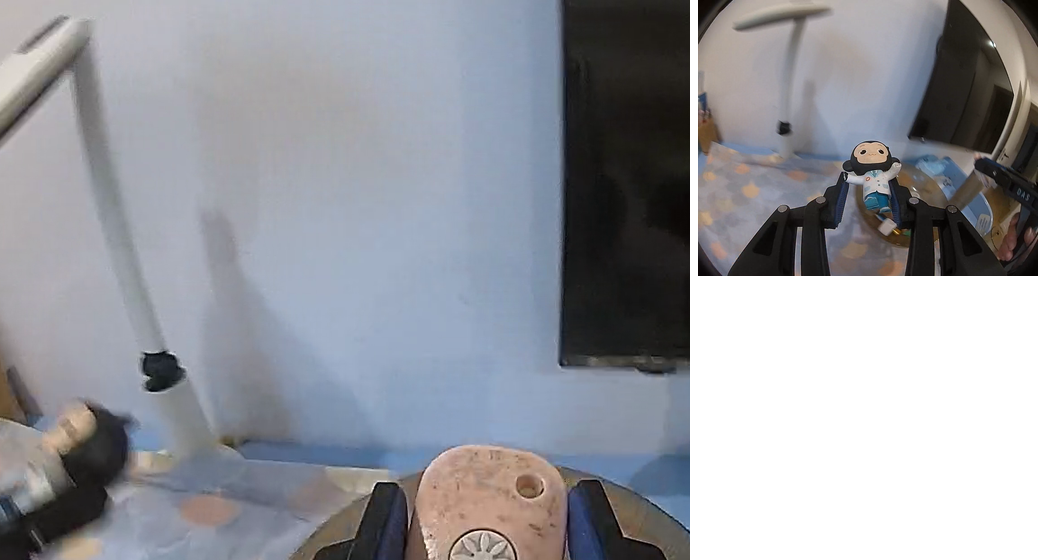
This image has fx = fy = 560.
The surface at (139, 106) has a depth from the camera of 18.7 in.
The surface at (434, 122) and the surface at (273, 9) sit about 6.4 in from each other.
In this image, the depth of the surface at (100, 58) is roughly 18.6 in.
